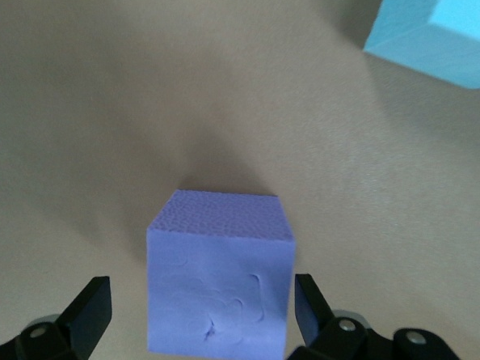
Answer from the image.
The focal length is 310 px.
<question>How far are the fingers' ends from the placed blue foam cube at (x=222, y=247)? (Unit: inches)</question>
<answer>roughly 2.0 inches</answer>
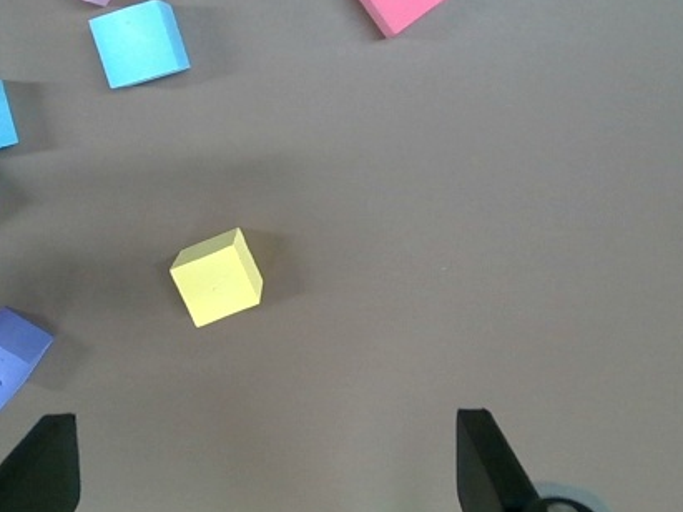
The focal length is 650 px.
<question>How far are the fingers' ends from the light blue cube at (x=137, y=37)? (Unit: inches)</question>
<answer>roughly 17.1 inches</answer>
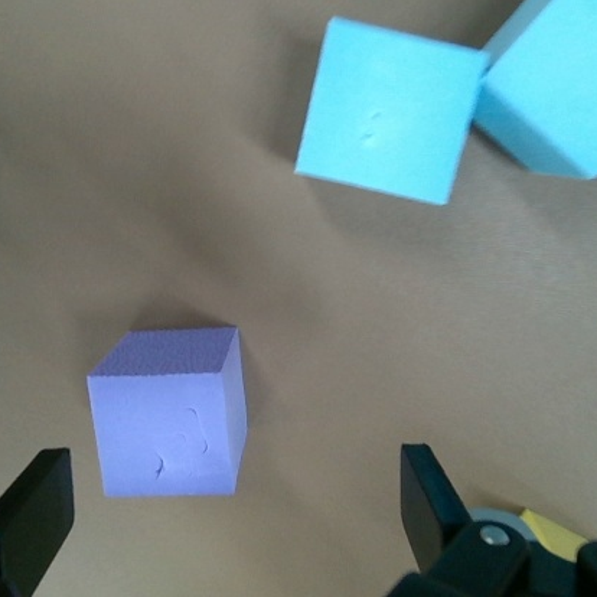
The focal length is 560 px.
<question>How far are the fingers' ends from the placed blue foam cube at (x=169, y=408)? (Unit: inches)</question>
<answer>roughly 3.2 inches</answer>
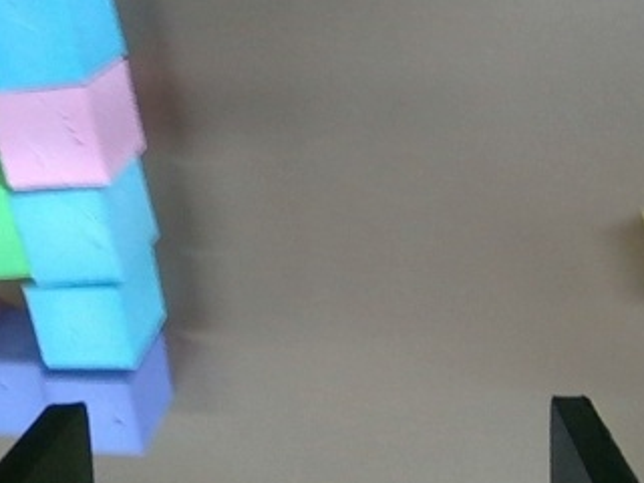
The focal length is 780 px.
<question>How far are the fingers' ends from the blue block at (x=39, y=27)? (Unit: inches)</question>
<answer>roughly 13.0 inches</answer>
